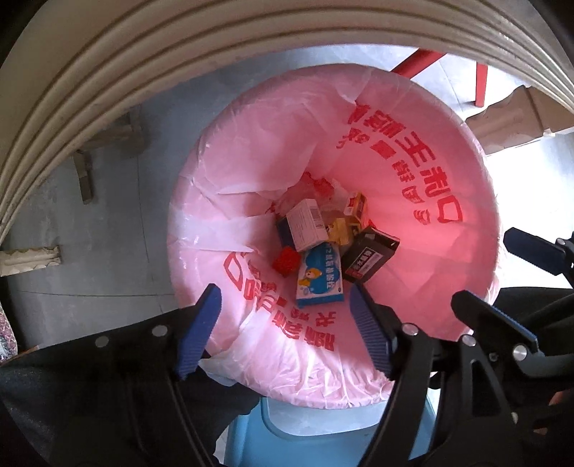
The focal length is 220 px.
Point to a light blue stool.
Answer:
(316, 442)

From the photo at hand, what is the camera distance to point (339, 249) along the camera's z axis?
0.305 m

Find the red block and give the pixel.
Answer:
(286, 261)

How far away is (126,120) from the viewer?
0.385 m

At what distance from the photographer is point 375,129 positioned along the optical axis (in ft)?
0.585

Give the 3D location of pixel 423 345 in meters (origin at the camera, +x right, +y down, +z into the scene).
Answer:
(0.049, 0.041, 0.060)

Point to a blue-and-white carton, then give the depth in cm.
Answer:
(320, 276), 29.0 cm

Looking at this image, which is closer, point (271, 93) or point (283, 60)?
point (271, 93)

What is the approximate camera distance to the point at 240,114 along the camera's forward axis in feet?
0.408

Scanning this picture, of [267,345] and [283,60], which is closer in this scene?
[267,345]

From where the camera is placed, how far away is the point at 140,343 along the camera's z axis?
59 millimetres

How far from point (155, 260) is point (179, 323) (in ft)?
1.415

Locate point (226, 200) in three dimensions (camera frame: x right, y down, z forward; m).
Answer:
(-0.050, -0.026, 0.177)

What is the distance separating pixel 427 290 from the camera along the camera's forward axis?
194mm

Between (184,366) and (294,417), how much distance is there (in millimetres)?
567

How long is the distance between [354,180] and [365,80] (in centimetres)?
17.8

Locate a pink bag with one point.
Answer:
(251, 172)

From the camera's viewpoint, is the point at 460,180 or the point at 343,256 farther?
the point at 343,256

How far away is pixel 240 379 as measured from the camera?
0.430 ft

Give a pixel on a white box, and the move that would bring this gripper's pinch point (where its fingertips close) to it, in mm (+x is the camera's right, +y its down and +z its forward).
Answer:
(306, 225), offset (27, -44, 178)

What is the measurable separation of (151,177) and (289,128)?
15.26 inches

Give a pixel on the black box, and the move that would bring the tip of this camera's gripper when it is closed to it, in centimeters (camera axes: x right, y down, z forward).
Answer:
(370, 259), offset (11.4, 0.3, 15.7)

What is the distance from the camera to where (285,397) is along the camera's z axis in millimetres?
131
